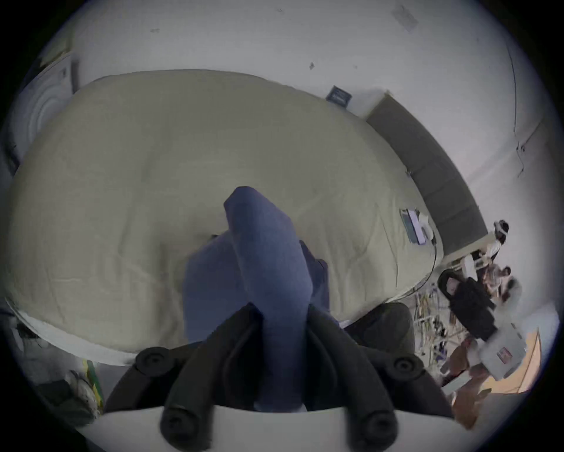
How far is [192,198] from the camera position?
25.4cm

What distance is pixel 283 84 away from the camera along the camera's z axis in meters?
0.804

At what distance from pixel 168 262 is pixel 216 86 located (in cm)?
67.7

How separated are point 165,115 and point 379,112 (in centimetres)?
129.3

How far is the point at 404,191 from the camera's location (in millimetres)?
640

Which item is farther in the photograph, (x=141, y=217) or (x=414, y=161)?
(x=414, y=161)

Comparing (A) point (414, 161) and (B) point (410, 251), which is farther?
(A) point (414, 161)

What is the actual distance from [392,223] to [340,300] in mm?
359

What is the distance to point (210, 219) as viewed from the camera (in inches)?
9.96

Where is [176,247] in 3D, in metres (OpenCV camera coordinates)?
(-0.155, 0.031, 0.213)

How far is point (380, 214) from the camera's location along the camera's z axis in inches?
18.53

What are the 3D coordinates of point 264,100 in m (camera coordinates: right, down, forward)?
(-0.068, -0.493, 0.529)

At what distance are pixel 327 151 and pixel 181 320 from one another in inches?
22.37

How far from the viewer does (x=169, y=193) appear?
0.240 metres

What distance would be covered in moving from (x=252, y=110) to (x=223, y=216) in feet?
1.339

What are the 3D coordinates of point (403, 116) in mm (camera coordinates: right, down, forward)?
(784, -712, 736)

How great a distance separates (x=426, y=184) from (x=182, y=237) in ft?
3.477

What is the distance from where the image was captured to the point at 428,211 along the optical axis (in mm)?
650

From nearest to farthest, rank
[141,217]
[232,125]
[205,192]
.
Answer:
[141,217] → [205,192] → [232,125]

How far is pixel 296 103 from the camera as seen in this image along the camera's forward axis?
0.631 m

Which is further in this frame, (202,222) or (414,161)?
(414,161)

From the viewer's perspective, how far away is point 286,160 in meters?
0.390

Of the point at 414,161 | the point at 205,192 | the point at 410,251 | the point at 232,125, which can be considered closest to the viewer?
the point at 205,192
